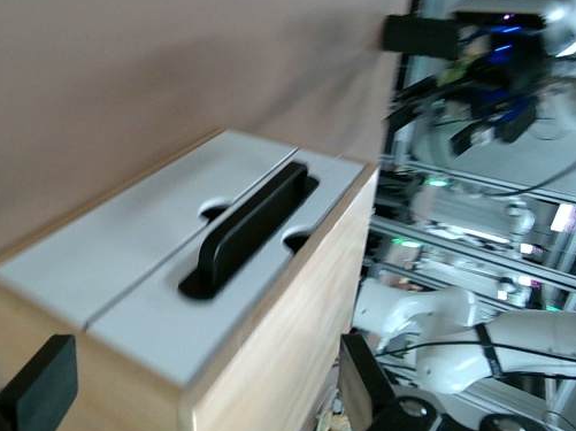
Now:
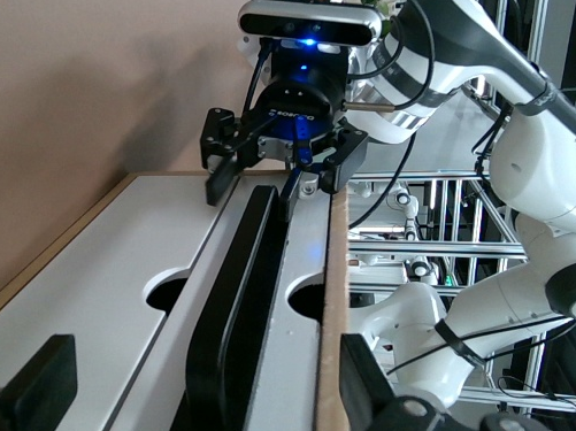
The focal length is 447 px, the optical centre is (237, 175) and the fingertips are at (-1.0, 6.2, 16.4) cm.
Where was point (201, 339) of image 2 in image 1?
[213, 235]
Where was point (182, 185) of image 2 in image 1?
[254, 144]
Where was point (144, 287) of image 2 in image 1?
[201, 204]
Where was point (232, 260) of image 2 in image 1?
[251, 200]
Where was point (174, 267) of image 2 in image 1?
[224, 196]
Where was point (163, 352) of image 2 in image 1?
[197, 242]
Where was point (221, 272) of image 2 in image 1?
[241, 206]
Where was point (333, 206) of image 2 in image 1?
[350, 189]
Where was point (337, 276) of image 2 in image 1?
[321, 232]
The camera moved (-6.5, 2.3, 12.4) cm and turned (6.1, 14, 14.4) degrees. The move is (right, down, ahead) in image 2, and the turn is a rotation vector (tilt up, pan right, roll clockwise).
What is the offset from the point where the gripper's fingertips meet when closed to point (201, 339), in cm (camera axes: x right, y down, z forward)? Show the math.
In image 1: (213, 235)
Lens distortion: small
With the camera's turn undone = (213, 235) rotated by (-6.1, -14, -14.4) degrees = (122, 306)
Shift in x = 122 - 201 = -79 px
Pixels from centre = 122 - 237 = -115 px
Depth = (focal length * move right - pixels from centre * move ahead) / shift = (447 * (-6.5) - (-115) * 12.4) / (-79) = (-2905.5 - (-1426)) / (-79) = -1479.5 / (-79) = 18.7 cm
Right of the camera = (x - centre x) * depth / focal length = (201 - 237) * 18.7 / 447 = -1.5 cm
Down from the camera = (y - centre y) * depth / focal length = (339 - 175) * 18.7 / 447 = 6.9 cm
From the fingertips = (right, down, depth) - fingertips = (-1.5, 6.9, 18.7) - (-1.0, 6.2, 16.4) = (-0.5, 0.7, 2.3) cm
If I closed now, would that point be between the fingertips? no
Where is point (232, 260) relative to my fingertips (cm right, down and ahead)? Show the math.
In image 1: (251, 200)
Lens distortion: small
With the camera's turn undone = (251, 200) rotated by (-6.1, -14, -14.4) degrees = (153, 259)
Shift in x = 153 - 232 = -79 px
Pixels from centre = 153 - 237 = -84 px
Depth = (focal length * move right - pixels from centre * move ahead) / shift = (447 * (-6.5) - (-84) * 12.4) / (-79) = (-2905.5 - (-1041.6)) / (-79) = -1863.9 / (-79) = 23.6 cm
Right of the camera = (x - centre x) * depth / focal length = (232 - 237) * 23.6 / 447 = -0.3 cm
Down from the camera = (y - centre y) * depth / focal length = (260 - 175) * 23.6 / 447 = 4.5 cm
From the fingertips = (right, down, depth) - fingertips = (-0.3, 4.5, 23.6) - (-1.0, 6.2, 16.4) = (0.7, -1.7, 7.2) cm
If I closed now, would that point be between the fingertips? no
